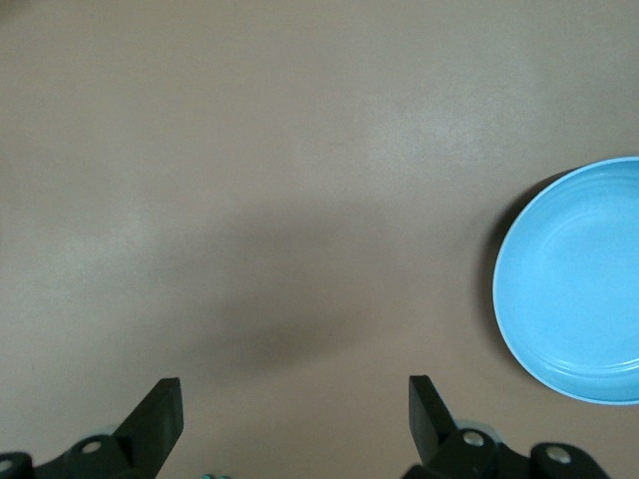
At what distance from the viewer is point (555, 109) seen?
308 millimetres

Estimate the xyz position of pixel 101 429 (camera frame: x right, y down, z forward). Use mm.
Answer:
(-217, 186, 377)

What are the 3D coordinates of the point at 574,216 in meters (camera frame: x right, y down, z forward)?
(0.206, -0.020, 0.312)

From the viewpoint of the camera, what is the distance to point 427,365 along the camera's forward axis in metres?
0.344

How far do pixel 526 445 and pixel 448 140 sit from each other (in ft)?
0.926

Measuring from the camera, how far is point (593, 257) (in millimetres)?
314

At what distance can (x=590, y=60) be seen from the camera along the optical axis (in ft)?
0.988

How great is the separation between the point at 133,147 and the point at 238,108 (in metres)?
0.100

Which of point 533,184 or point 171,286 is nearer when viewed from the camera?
point 533,184

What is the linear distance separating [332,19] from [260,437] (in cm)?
37.7

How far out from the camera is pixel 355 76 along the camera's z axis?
12.45 inches

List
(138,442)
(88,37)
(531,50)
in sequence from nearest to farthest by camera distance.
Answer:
(138,442)
(531,50)
(88,37)

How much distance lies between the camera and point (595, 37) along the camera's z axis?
299mm

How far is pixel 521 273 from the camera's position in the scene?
320mm

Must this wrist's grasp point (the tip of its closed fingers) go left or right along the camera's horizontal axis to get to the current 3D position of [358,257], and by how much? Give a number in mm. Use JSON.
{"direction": "right", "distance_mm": 43}

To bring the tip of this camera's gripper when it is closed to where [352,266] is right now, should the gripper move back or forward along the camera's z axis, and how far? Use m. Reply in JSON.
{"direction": "forward", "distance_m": 0.173}

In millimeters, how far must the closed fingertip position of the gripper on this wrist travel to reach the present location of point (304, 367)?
197

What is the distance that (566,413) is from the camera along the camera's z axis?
34.0cm

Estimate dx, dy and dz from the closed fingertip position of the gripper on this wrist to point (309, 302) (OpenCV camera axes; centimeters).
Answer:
(0.0, -0.5, 18.0)

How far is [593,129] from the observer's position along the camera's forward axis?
308mm

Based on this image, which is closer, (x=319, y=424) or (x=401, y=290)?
(x=401, y=290)

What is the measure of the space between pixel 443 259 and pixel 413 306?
0.048 m

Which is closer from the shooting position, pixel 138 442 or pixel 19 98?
pixel 138 442

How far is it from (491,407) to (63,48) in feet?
1.612

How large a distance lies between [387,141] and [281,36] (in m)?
0.123

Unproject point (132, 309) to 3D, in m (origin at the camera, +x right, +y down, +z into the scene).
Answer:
(-0.176, 0.064, 0.358)

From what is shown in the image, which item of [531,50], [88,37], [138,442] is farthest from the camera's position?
[88,37]
